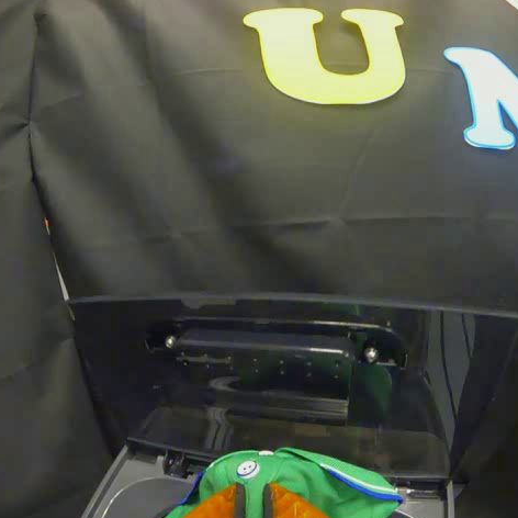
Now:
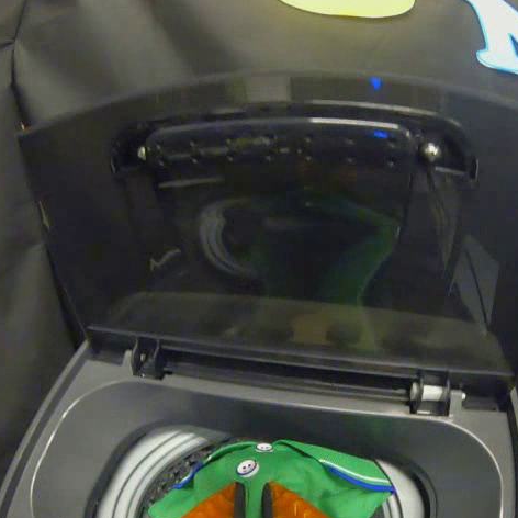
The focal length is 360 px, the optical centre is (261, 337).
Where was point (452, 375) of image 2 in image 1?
[398, 478]
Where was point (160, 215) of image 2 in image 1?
[183, 379]
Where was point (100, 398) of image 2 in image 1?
[139, 488]
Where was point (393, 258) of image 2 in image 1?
[344, 414]
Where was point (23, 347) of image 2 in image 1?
[55, 424]
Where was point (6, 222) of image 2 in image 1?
[38, 316]
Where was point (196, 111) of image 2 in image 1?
[205, 316]
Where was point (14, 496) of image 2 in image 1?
out of view
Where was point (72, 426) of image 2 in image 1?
[120, 510]
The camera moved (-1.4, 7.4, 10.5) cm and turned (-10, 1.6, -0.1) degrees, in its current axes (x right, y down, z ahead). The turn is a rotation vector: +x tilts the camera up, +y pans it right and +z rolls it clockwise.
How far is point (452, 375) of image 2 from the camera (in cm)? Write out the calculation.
Match in image 1: (398, 478)
Lens distortion: too large to triangulate
Estimated depth ≈ 22.4 cm
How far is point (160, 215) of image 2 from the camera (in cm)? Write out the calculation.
Match in image 1: (183, 379)
Lens distortion: too large to triangulate
Estimated depth ≈ 20.3 cm
